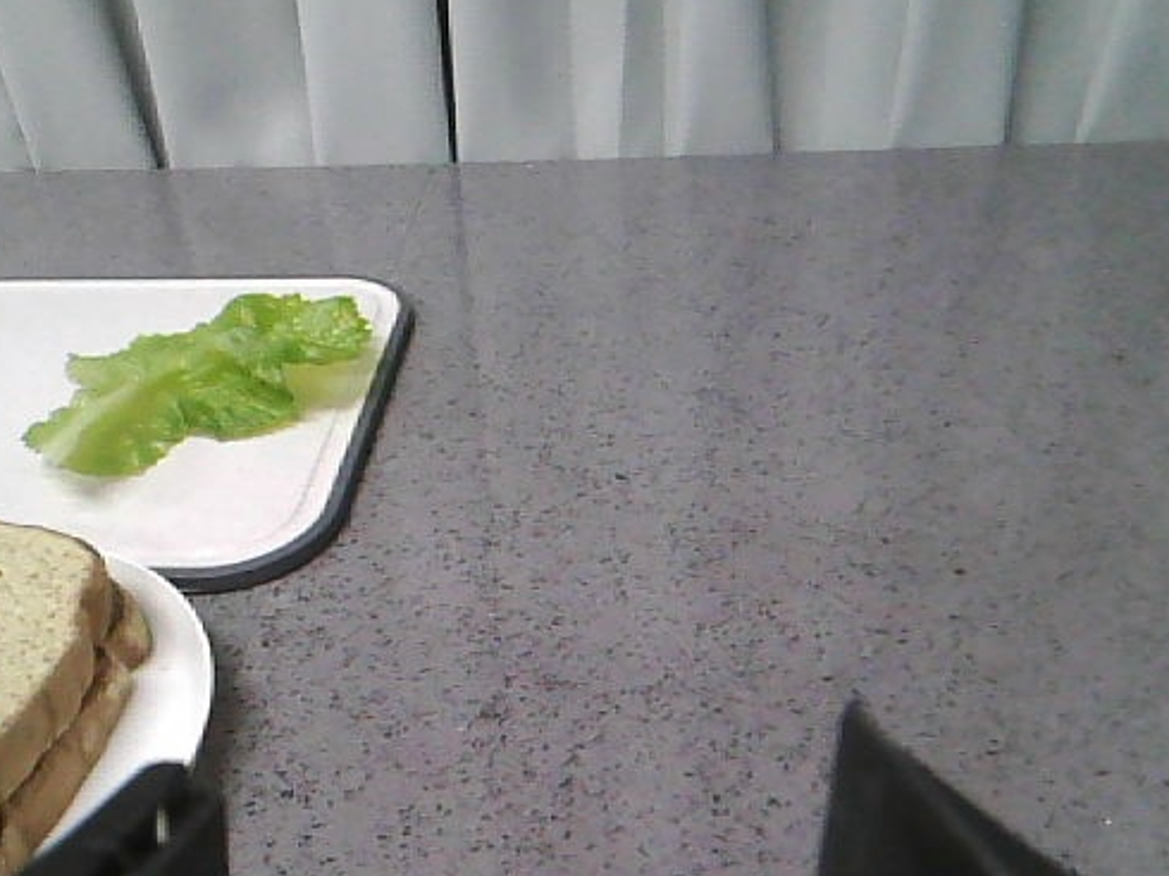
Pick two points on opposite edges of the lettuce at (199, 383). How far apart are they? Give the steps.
Physical size ≈ 14.9 cm
Opposite edges: (28, 445), (367, 323)
Size in pixels = √((367 - 28)² + (445 - 323)²) = 360 px
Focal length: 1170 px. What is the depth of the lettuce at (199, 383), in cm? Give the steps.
Depth = focal length × physical size / size in pixels = 1170 × 14.9 / 360 = 48.4 cm
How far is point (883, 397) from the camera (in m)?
0.492
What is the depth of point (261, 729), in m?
0.359
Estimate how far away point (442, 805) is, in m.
0.331
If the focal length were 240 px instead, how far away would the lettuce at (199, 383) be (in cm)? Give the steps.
Depth = focal length × physical size / size in pixels = 240 × 14.9 / 360 = 9.9 cm
